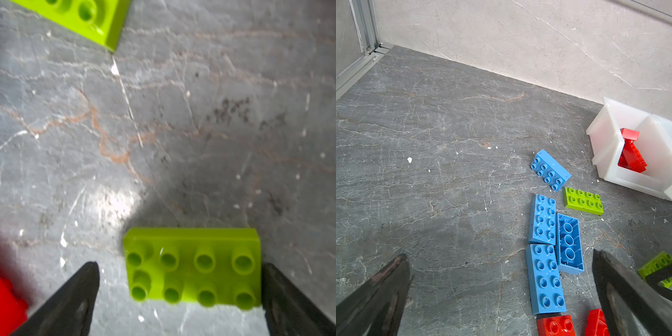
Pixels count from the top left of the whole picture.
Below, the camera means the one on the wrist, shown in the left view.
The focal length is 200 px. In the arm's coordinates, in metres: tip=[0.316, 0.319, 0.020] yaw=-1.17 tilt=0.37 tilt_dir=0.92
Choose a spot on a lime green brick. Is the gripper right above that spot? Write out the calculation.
Lime green brick: at (193, 276)
Going straight down, the gripper lands at: (177, 271)
Error right in the image ~ 0.008 m
Error up in the image ~ 0.002 m
Image right, in the arm's axes = (cos(yaw), sin(yaw)) = (cos(-1.17), sin(-1.17)) = (0.390, -0.921)
Image up, in the arm's axes = (-sin(yaw), cos(yaw)) = (0.921, 0.390)
Move = error right * image right + error up * image up = 0.008 * (0.390, -0.921) + 0.002 * (0.921, 0.390) = (0.005, -0.007) m
New position = tip + move = (0.316, 0.319) + (0.005, -0.007) = (0.321, 0.312) m
Length of the move = sqrt(0.005**2 + (-0.007)**2) = 0.009 m
Lined up (within 0.02 m)? 0.009 < 0.02, so yes
